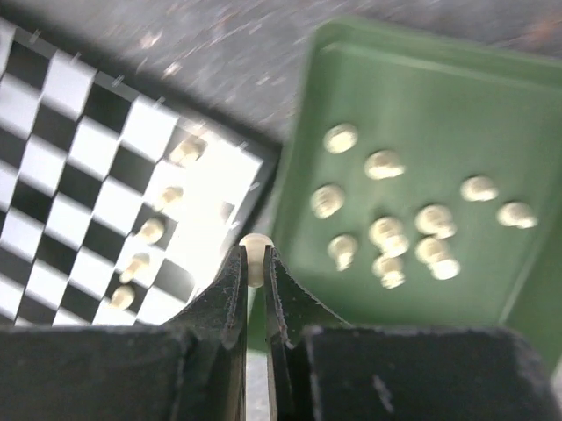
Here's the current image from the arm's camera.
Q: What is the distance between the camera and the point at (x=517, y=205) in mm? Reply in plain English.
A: 255 mm, roughly.
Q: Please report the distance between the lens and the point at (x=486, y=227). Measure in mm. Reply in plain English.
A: I'd estimate 264 mm.
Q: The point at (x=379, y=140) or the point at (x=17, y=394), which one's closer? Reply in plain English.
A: The point at (x=17, y=394) is the nearer one.
